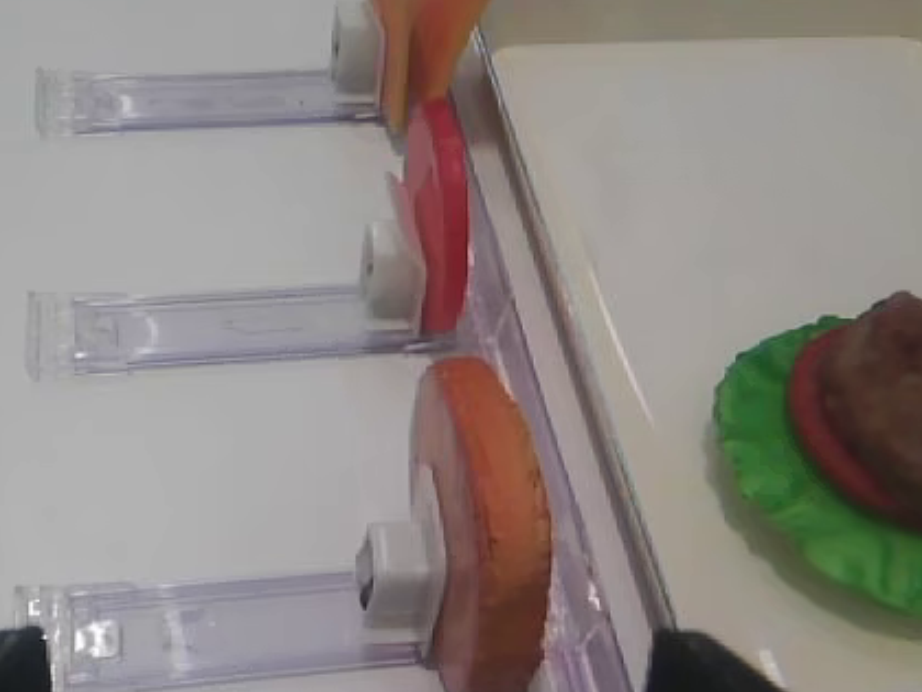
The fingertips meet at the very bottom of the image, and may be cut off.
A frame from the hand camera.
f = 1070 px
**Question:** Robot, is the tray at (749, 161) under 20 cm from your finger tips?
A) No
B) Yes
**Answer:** A

